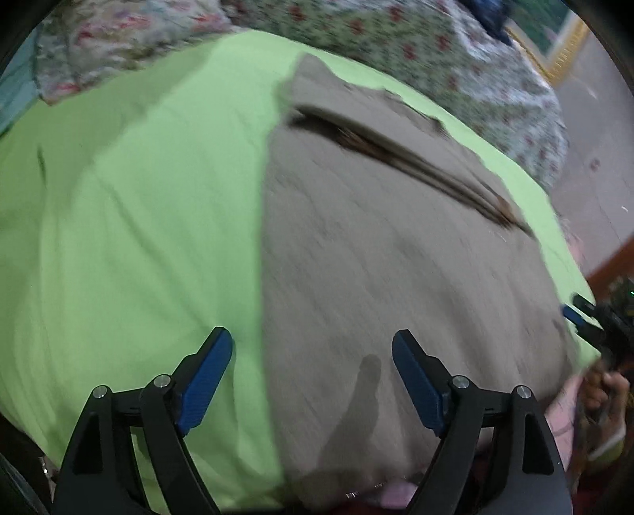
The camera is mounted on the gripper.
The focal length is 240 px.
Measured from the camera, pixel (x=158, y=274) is 0.125 m away.
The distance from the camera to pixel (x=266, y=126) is 0.230 m.
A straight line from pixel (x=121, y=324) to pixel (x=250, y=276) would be 0.085 m long.
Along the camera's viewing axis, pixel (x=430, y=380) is 0.075 m out.
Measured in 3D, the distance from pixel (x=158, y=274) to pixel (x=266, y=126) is 0.192 m.
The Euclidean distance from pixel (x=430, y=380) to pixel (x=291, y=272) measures 0.106 m.
